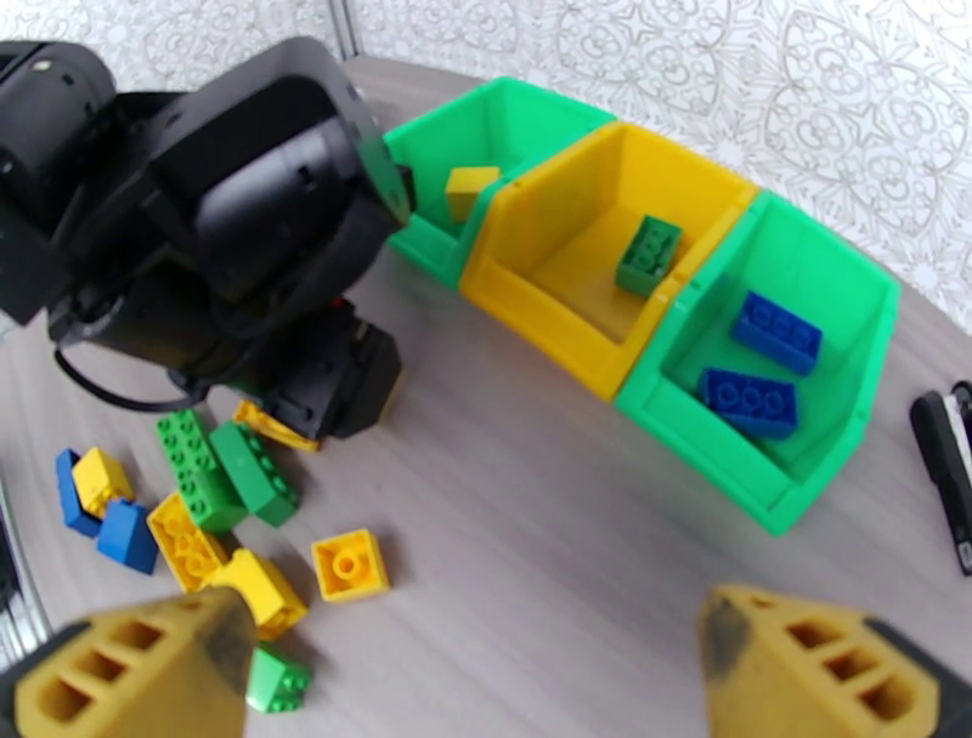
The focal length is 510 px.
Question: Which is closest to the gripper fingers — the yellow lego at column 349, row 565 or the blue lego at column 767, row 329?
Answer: The yellow lego is closer.

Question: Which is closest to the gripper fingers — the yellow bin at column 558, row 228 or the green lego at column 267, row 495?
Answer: The green lego is closer.

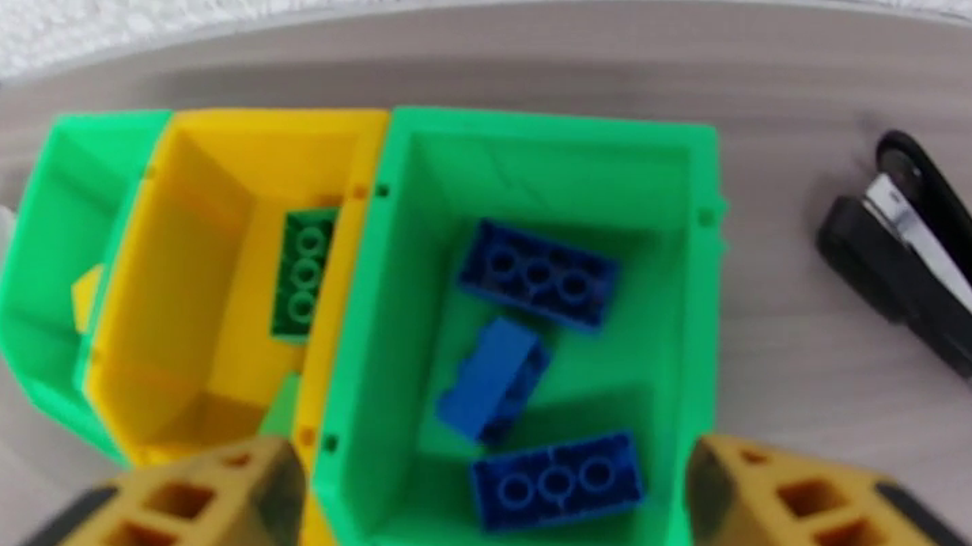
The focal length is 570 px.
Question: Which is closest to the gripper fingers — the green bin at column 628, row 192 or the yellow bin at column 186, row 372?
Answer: The green bin is closer.

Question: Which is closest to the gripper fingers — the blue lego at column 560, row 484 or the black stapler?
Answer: The blue lego is closer.

